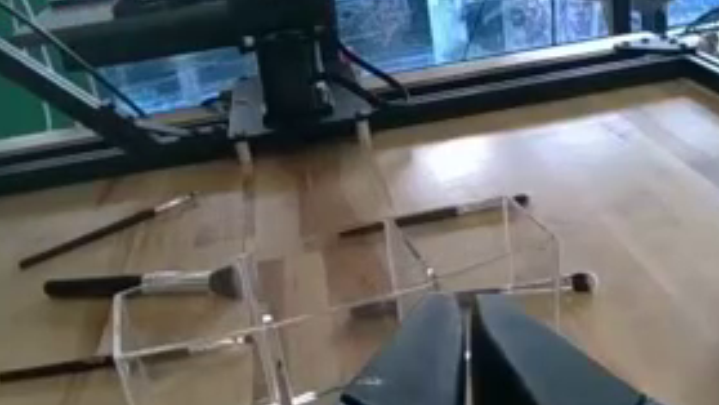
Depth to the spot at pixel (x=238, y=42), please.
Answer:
728 mm
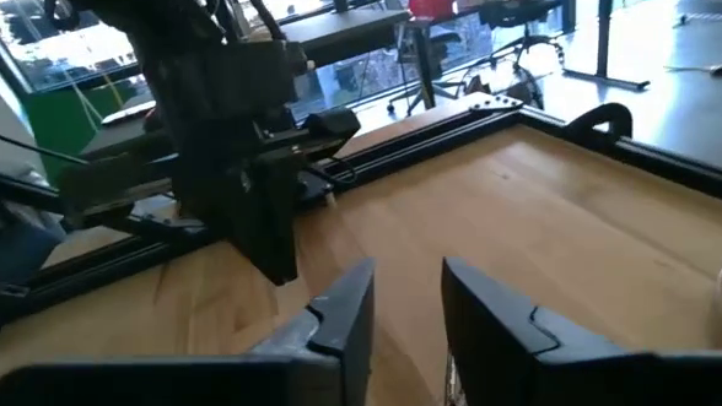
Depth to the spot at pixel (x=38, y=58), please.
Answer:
2399 mm
